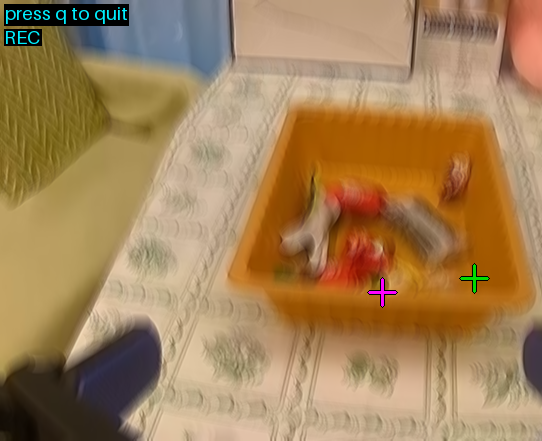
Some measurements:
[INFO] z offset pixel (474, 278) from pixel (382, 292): 3.3 in
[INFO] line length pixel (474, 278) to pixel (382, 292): 5.1 in
